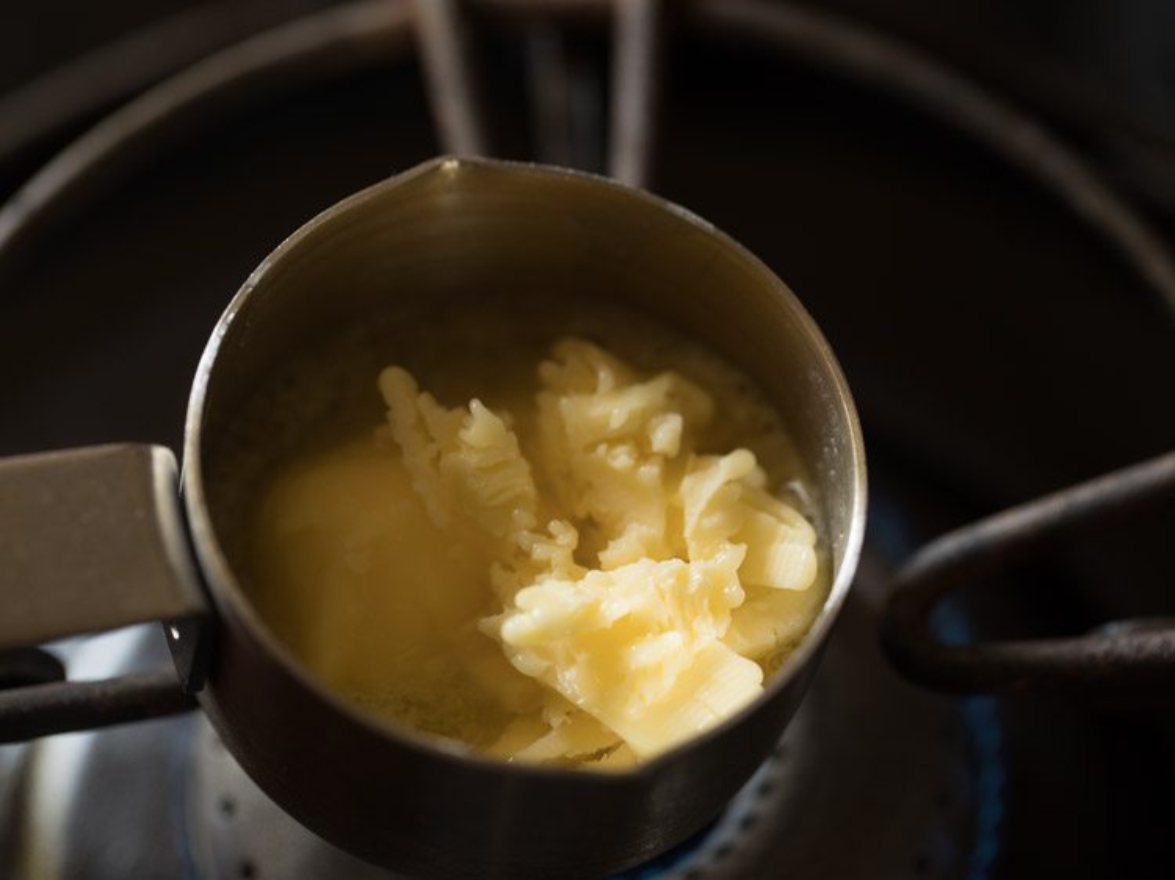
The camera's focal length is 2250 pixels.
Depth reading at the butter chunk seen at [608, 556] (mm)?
288 millimeters from the camera.

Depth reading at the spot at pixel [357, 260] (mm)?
304 millimeters from the camera.

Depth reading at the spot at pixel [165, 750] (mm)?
337 millimeters from the camera.

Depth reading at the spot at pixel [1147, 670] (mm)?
299 millimeters from the camera.

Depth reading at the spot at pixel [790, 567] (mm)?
285 millimeters from the camera.

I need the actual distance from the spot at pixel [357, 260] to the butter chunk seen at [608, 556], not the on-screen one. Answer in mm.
Around 54 millimeters, point to point.

